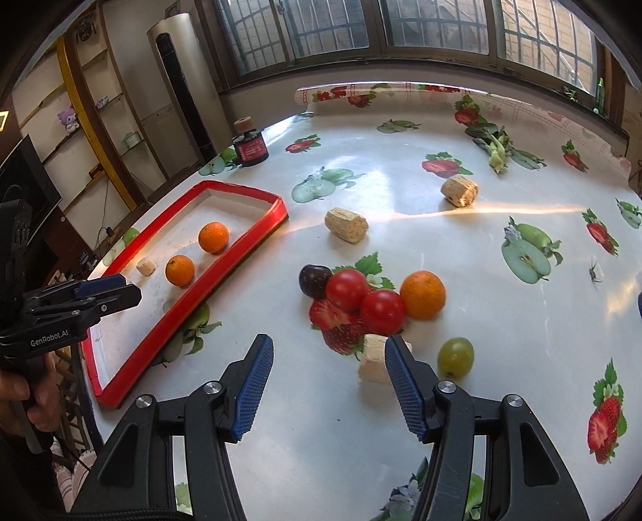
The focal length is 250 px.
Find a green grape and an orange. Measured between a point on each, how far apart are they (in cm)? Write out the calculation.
Green grape: pixel (456, 357), depth: about 13.3 cm
Orange: pixel (422, 291), depth: about 16.1 cm
Difference across the image: about 4.2 cm
Depth difference = 16.1 - 13.3 = 2.8 cm
Total distance = sqrt(difference across the image^2 + depth difference^2) = sqrt(4.2^2 + 2.8^2) = 5.0 cm
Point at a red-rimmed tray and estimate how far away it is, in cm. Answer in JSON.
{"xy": [121, 346], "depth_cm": 20.7}
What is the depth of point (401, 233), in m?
0.23
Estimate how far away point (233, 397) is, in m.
0.07
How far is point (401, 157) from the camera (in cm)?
33.4
